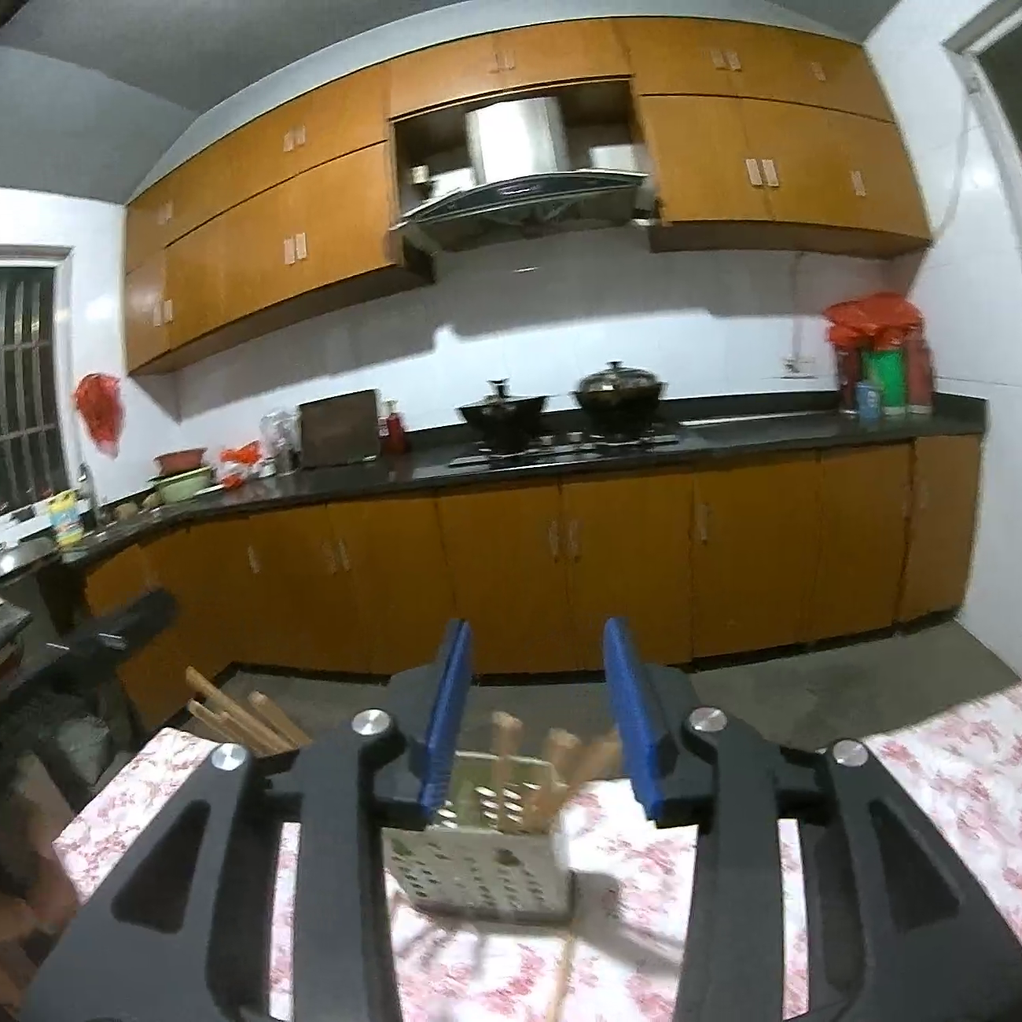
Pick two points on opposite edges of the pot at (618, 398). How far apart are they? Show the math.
Physical span ~ 27.1 cm
Edges: (577, 388), (655, 414)
Span in pixels = sqrt((655 - 577)**2 + (414 - 388)**2) = 82 px
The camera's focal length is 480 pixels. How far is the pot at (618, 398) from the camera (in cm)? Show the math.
Depth = focal length * physical span / span in pixels = 480 * 27.1 / 82 = 158.6 cm
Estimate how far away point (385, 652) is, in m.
1.616
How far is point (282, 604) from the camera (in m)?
1.620
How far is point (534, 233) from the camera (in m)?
1.662
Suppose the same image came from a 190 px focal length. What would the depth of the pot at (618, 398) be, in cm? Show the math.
Depth = focal length * physical span / span in pixels = 190 * 27.1 / 82 = 62.8 cm
